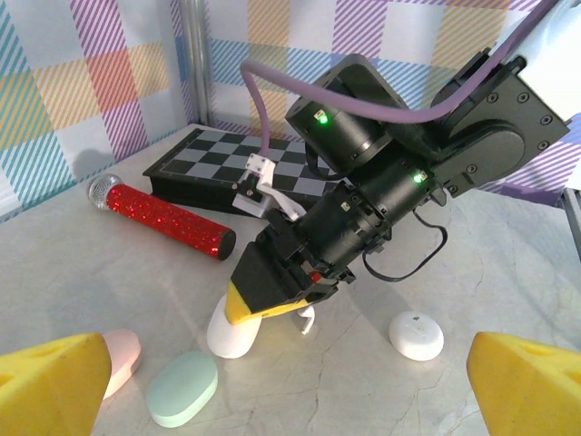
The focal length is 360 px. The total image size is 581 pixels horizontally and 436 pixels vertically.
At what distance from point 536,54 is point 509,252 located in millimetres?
325

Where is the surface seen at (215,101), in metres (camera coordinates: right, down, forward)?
(-0.160, -0.271, 0.818)

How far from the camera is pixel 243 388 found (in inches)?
11.88

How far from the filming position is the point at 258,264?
28.8 cm

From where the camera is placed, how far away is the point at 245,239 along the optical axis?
0.465m

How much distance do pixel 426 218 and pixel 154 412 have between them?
419 millimetres

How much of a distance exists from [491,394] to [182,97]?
0.811m

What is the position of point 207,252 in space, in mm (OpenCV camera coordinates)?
(-91, 38, 417)

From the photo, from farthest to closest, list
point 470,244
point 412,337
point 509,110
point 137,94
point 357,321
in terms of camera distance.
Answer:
point 137,94
point 470,244
point 357,321
point 412,337
point 509,110

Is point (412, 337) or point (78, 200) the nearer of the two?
point (412, 337)

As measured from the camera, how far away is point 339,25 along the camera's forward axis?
0.628 meters

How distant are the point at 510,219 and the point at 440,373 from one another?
0.311m

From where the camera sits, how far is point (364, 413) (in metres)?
0.287

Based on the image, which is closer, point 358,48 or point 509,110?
point 509,110

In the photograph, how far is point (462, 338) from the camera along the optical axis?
1.145 feet

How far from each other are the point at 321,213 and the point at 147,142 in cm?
55.4

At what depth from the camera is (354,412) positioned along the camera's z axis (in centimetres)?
28.8

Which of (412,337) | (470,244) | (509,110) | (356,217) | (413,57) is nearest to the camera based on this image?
(509,110)

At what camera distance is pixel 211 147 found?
59.0cm

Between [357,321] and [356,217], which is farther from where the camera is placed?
[357,321]

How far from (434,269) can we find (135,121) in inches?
22.82

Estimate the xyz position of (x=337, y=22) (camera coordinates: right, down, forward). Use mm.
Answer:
(92, -348, 626)

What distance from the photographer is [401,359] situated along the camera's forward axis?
0.328m
